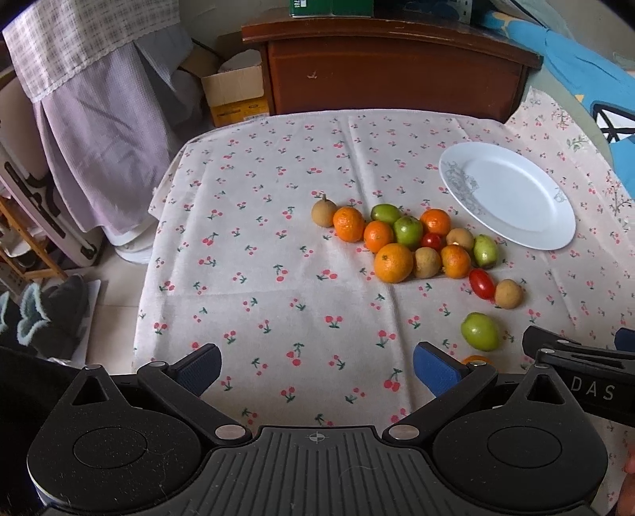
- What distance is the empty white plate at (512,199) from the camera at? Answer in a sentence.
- Seen from the camera, the empty white plate at (512,199) lies at a depth of 0.313 metres.
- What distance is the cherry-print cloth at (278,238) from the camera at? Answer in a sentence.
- Seen from the camera, the cherry-print cloth at (278,238) lies at a depth of 0.292 metres.
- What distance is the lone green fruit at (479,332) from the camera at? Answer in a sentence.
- Seen from the camera, the lone green fruit at (479,332) lies at a depth of 0.205 metres.
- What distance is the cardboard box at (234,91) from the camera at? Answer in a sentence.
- Seen from the camera, the cardboard box at (234,91) lies at a depth of 0.495 metres.
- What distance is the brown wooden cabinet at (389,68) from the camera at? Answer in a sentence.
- Seen from the camera, the brown wooden cabinet at (389,68) lies at a depth of 0.369 metres.
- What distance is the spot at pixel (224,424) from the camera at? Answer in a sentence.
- Seen from the camera, the spot at pixel (224,424) lies at a depth of 0.064 metres.
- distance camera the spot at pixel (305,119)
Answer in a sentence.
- The spot at pixel (305,119) sits 0.423 metres from the camera.
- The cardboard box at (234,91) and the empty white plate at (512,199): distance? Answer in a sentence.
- The vector from the cardboard box at (234,91) to the empty white plate at (512,199) has a length of 0.528 metres.
